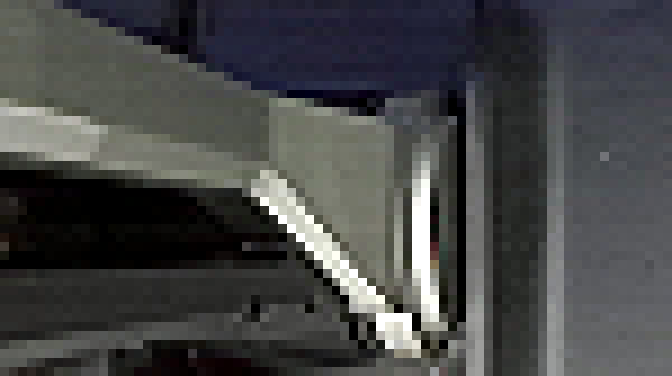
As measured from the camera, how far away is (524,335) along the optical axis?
1.194 feet

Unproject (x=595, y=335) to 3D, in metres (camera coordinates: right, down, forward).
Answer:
(0.122, 0.070, 0.369)

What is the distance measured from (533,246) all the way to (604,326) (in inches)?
1.99

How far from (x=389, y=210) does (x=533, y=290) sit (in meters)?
0.109

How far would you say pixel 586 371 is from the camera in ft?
1.196

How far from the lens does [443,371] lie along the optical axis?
38.5 centimetres

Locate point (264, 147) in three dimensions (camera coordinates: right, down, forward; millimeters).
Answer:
(-20, -11, 237)

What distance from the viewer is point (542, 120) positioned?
0.395 meters

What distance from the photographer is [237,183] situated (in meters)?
0.235

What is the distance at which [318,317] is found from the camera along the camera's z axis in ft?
0.997

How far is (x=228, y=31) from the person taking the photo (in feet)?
1.639

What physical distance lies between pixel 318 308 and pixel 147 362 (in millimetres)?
185

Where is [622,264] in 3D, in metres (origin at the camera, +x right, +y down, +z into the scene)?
(0.136, 0.036, 0.375)

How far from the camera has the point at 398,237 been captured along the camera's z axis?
0.306 m

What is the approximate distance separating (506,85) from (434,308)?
129 mm

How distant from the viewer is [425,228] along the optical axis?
1.038 feet
